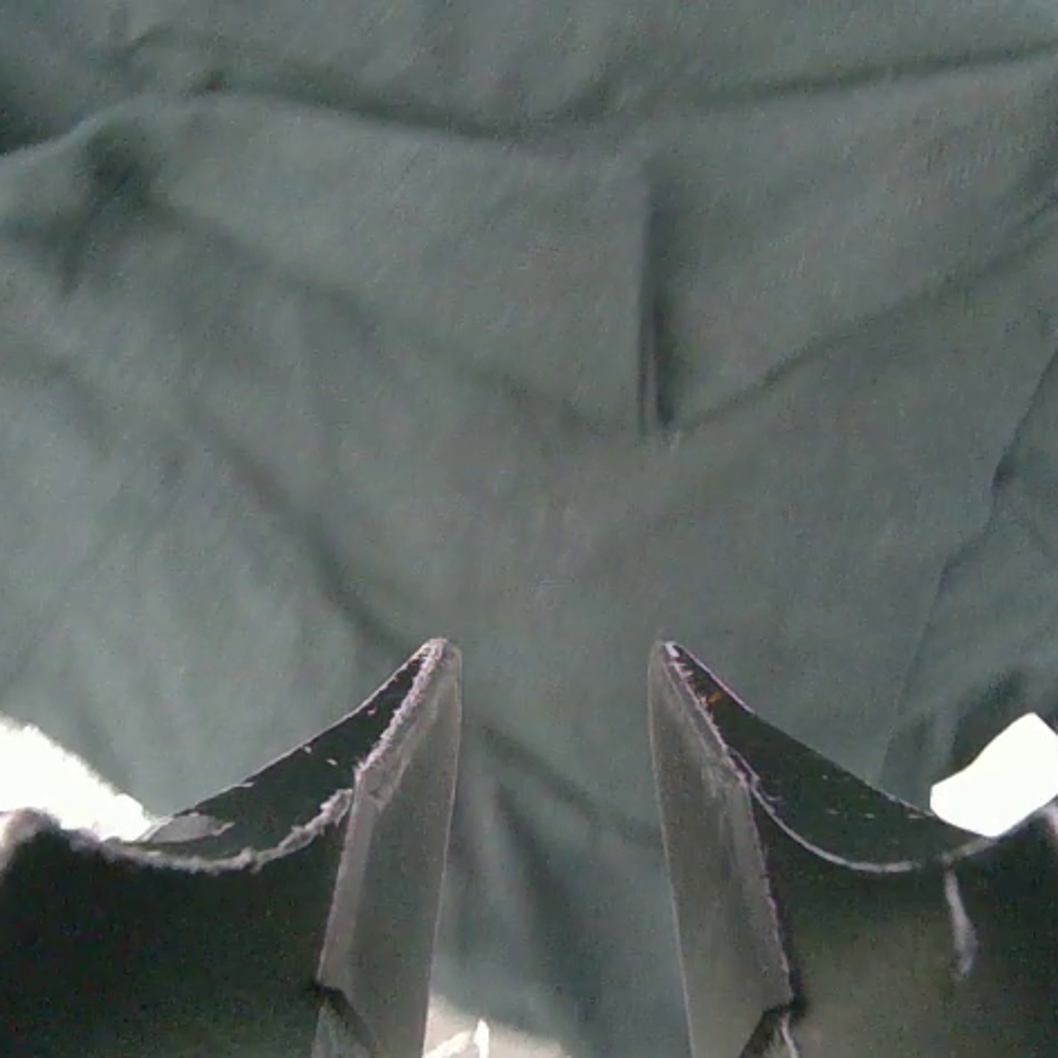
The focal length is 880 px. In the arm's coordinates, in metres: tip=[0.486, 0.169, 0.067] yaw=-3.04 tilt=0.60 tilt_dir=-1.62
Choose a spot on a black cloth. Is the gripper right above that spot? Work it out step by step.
Black cloth: at (814, 341)
Spot straight below the gripper: (532, 569)
Gap right in the image ≈ 0.062 m
Gap up in the image ≈ 0.050 m
Image right, in the arm's axes = (cos(yaw), sin(yaw)) = (cos(-3.04), sin(-3.04)) = (-0.995, -0.101)
Image up, in the arm's axes = (-sin(yaw), cos(yaw)) = (0.101, -0.995)
Move = gap right · image right + gap up · image up = 0.062 · (-0.995, -0.101) + 0.050 · (0.101, -0.995) = (-0.057, -0.056) m
Target = tip + move = (0.486, 0.169) + (-0.057, -0.056) = (0.429, 0.113) m
Distance to move = √((-0.057)² + (-0.056)²) = 0.080 m
Lined up (within 0.02 m)? 0.080 ≥ 0.02, so no
